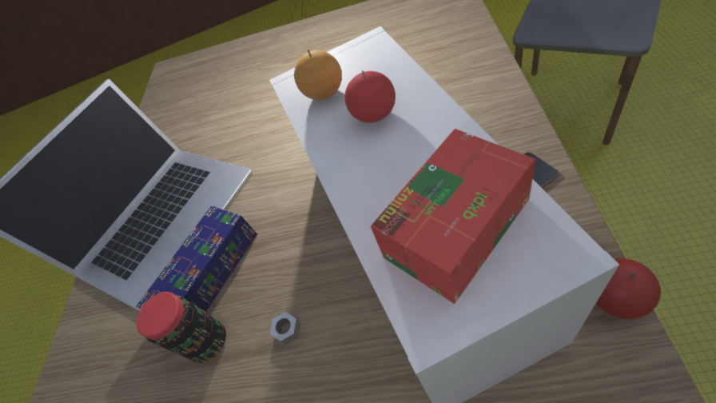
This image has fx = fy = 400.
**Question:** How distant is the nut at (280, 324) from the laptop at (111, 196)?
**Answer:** 47.4 centimetres

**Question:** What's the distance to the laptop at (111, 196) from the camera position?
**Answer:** 81.5 centimetres

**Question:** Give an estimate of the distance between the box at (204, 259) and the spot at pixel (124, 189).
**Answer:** 32.0 centimetres

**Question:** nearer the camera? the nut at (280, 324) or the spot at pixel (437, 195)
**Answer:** the spot at pixel (437, 195)

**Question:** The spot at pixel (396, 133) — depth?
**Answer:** 48.6 centimetres

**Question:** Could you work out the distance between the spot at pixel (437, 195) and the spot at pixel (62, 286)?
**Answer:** 225.9 centimetres

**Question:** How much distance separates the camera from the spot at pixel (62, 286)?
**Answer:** 196.5 centimetres

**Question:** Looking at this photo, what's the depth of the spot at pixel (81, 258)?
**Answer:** 78.5 centimetres

